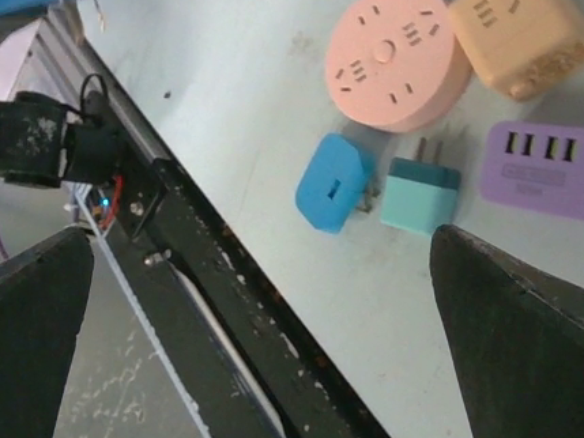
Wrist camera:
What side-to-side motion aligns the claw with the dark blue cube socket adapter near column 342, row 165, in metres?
right by 0.058

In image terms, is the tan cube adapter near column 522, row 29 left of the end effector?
No.

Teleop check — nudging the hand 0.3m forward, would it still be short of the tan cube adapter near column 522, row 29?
No.

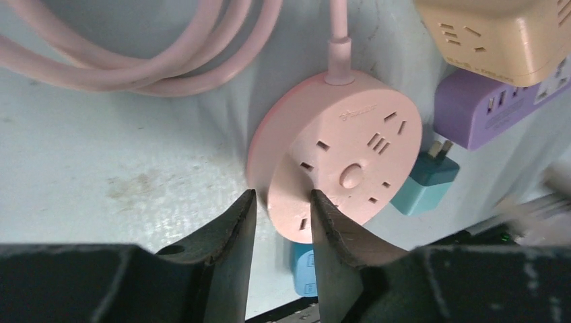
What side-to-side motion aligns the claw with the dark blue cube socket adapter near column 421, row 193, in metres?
right by 0.101

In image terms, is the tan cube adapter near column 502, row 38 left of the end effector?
No.

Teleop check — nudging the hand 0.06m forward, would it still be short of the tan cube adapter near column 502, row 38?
No.

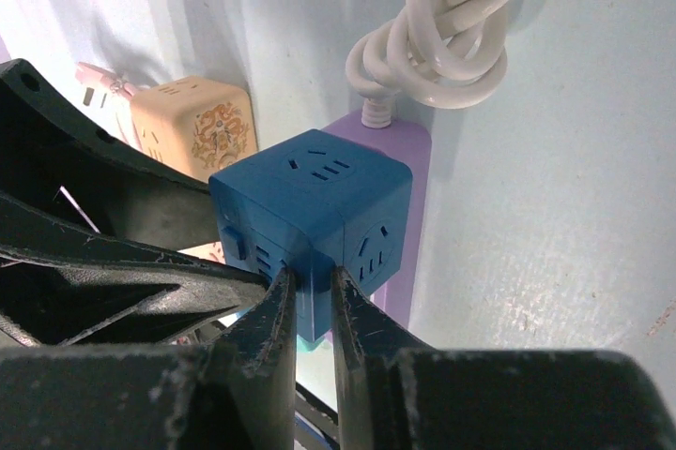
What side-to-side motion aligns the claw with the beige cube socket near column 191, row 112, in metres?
left by 0.071

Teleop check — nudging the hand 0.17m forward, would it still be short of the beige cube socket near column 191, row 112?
No.

